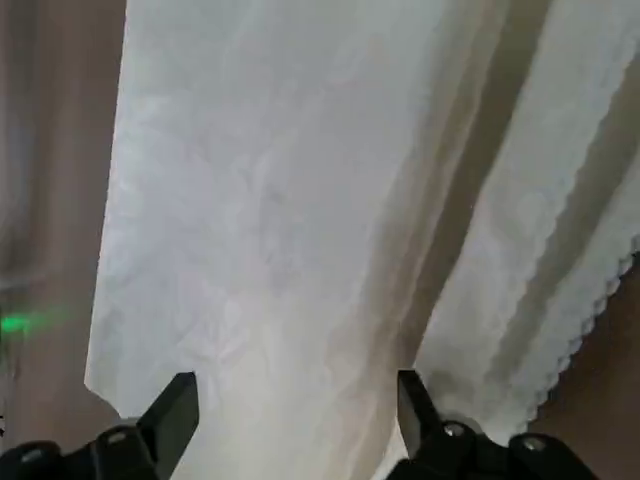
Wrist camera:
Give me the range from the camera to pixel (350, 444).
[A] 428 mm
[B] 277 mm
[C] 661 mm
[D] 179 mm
D
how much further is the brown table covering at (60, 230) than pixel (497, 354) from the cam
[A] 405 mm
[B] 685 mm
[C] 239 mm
A
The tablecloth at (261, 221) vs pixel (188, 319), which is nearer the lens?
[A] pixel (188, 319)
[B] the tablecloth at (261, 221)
B
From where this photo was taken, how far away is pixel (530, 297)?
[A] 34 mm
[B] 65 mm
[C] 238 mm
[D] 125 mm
D
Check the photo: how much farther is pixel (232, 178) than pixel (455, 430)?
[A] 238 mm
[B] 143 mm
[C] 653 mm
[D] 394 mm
B
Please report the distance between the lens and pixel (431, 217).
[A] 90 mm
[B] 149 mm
B
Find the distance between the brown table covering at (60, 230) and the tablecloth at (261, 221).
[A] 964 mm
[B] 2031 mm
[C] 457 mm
C
